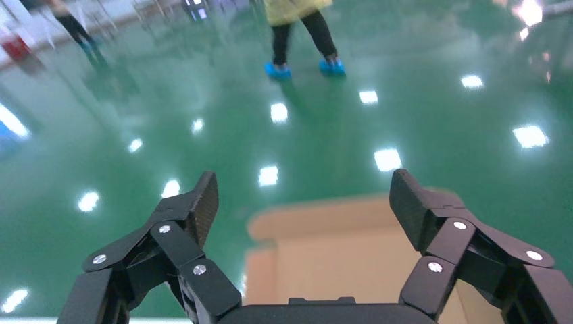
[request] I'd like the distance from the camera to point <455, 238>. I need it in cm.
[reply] 9.4
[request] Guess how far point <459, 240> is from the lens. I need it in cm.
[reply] 9.3
